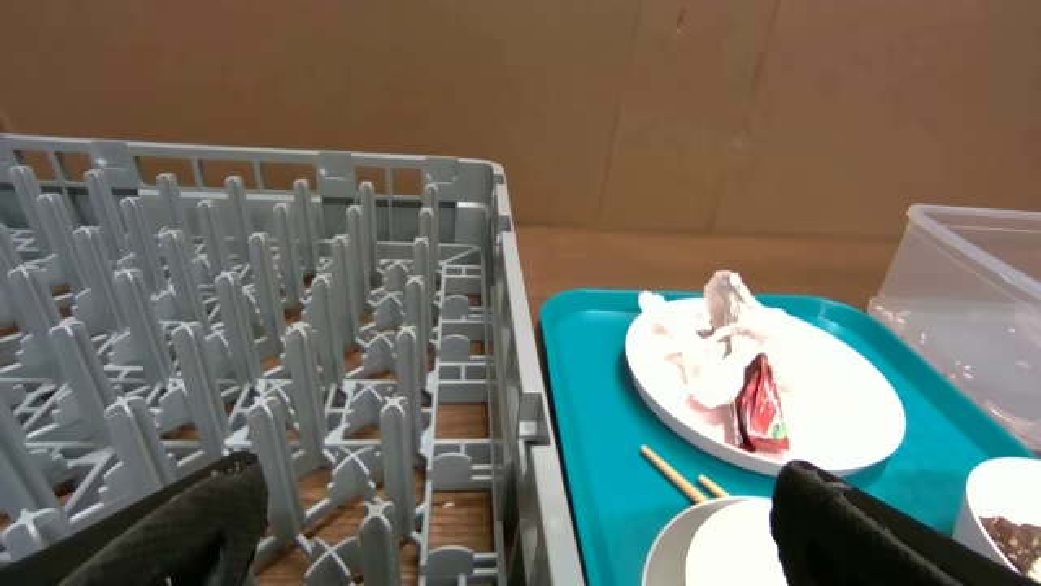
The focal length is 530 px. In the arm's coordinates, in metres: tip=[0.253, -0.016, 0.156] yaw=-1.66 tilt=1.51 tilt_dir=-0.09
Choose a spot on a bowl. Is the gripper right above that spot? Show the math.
Bowl: pixel (1002, 487)
Going straight down, the gripper lands: below the picture
Gap right in the picture ≈ 0.269 m
Gap up in the picture ≈ 0.126 m
Picture right, in the arm's axes = (cos(yaw), sin(yaw)) = (cos(-1.66), sin(-1.66)) = (-0.089, -0.996)
Picture up, in the arm's axes = (-sin(yaw), cos(yaw)) = (0.996, -0.089)
Move = gap right × picture right + gap up × picture up = 0.269 × (-0.089, -0.996) + 0.126 × (0.996, -0.089) = (0.102, -0.279) m
New position = tip + move = (0.253, -0.016) + (0.102, -0.279) = (0.355, -0.295) m
Distance to move = √(0.102² + (-0.279)²) = 0.297 m
Lined up (within 0.02 m)? 0.297 ≥ 0.02, so no
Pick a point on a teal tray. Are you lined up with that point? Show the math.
Teal tray: pixel (627, 502)
Going straight down, the gripper lands: below the picture
Gap right in the picture ≈ 0.074 m
Gap up in the picture ≈ 0.131 m
Picture right, in the arm's axes = (cos(yaw), sin(yaw)) = (cos(-1.66), sin(-1.66)) = (-0.089, -0.996)
Picture up, in the arm's axes = (-sin(yaw), cos(yaw)) = (0.996, -0.089)
Move = gap right × picture right + gap up × picture up = 0.074 × (-0.089, -0.996) + 0.131 × (0.996, -0.089) = (0.124, -0.085) m
New position = tip + move = (0.253, -0.016) + (0.124, -0.085) = (0.377, -0.101) m
Distance to move = √(0.124² + (-0.085)²) = 0.150 m
Lined up (within 0.02 m)? 0.150 ≥ 0.02, so no
